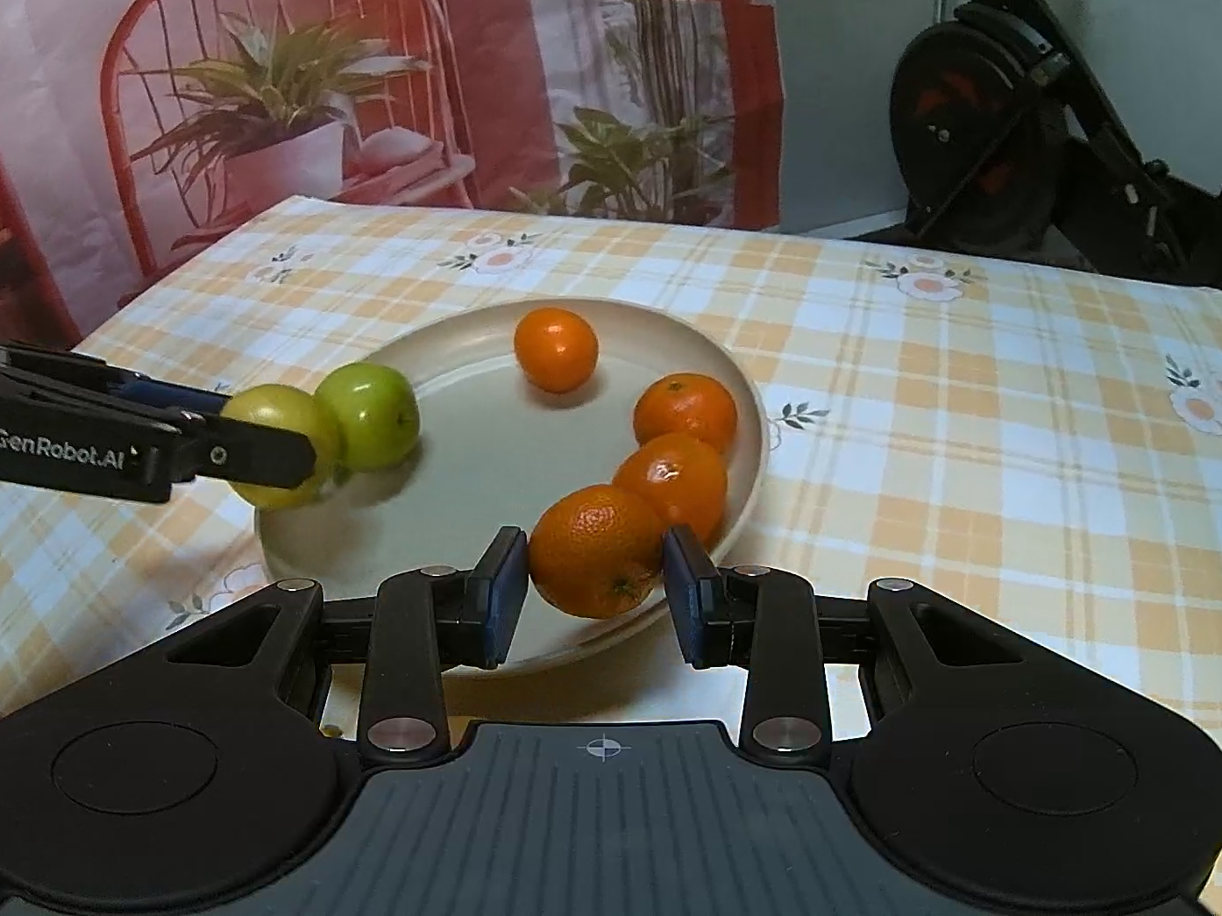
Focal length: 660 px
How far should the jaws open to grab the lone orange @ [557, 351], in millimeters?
38 mm
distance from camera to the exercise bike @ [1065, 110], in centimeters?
82.6 cm, roughly.
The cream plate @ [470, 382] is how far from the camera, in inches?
The camera is 11.9 in from the cream plate @ [470, 382].
